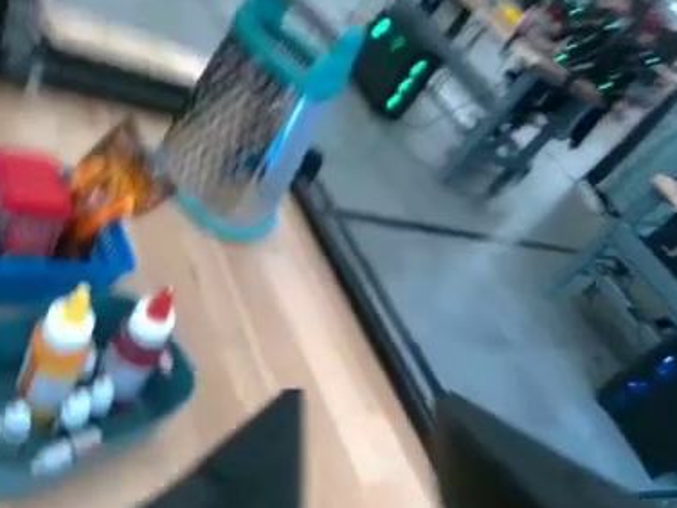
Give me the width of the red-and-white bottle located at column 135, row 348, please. 3.3 centimeters wide.
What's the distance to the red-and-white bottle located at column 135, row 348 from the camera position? I'd say 38.6 centimeters.
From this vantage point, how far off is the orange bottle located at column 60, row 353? Close to 34.8 centimeters.
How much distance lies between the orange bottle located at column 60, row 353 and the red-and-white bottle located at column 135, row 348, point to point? It's about 5.0 centimeters.
